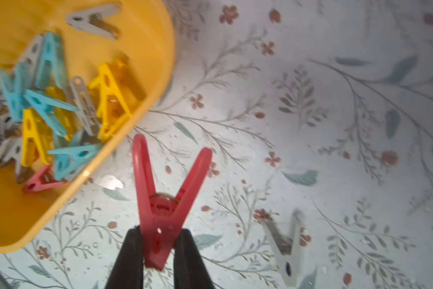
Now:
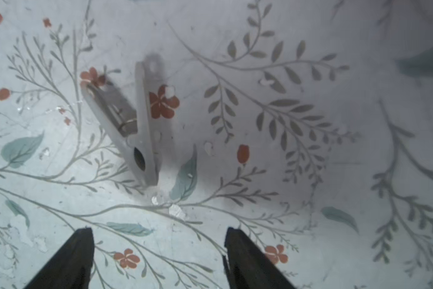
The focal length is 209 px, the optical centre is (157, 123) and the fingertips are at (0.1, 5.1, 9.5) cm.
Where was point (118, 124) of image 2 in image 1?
[278, 245]
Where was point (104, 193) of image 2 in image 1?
[250, 280]
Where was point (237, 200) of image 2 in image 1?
out of view
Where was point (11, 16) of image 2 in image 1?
[224, 173]
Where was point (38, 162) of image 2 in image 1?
[212, 251]
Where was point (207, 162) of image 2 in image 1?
[322, 278]
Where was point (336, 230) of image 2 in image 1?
out of view
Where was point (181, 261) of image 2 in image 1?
out of view
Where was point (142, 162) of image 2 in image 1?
[289, 271]
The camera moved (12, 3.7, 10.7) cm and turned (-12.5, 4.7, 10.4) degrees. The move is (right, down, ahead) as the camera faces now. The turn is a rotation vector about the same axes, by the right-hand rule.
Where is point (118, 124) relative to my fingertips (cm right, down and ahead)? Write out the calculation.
In image 1: (278, 245)
Lens distortion: small
With the camera's turn undone = (278, 245) rotated by (12.5, -4.7, -10.4) degrees = (261, 168)
Parallax in x = 261 - 118 = 143 px
Pixels from centre = 261 - 157 = 104 px
Depth = (focal length * move right - pixels from centre * move ahead) / parallax = (209 * 12 - 104 * 10.7) / 143 = (2508 - 1112.8) / 143 = 1395.2 / 143 = 9.8 cm
Right of the camera = (x - centre x) * depth / focal length = (118 - 157) * 9.8 / 209 = -1.8 cm
Down from the camera = (y - centre y) * depth / focal length = (124 - 123) * 9.8 / 209 = 0.0 cm
Offset = (right, down, depth) - fingertips = (-1.8, 0.0, 9.8) - (0.1, 5.1, 9.5) = (-1.9, -5.1, 0.3) cm
Between the fingers? no
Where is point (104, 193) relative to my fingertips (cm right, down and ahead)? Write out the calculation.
In image 1: (250, 280)
Lens distortion: small
With the camera's turn undone = (250, 280) rotated by (12.5, -4.7, -10.4) degrees = (240, 200)
Parallax in x = 240 - 104 = 136 px
Pixels from centre = 240 - 157 = 83 px
Depth = (focal length * move right - pixels from centre * move ahead) / parallax = (209 * 12 - 83 * 10.7) / 136 = (2508 - 888.1) / 136 = 1619.9 / 136 = 11.9 cm
Right of the camera ~ -3.0 cm
Down from the camera ~ 3.7 cm
Offset = (right, down, depth) - fingertips = (-3.0, 3.7, 11.9) - (0.1, 5.1, 9.5) = (-3.1, -1.4, 2.4) cm
Between the fingers? no
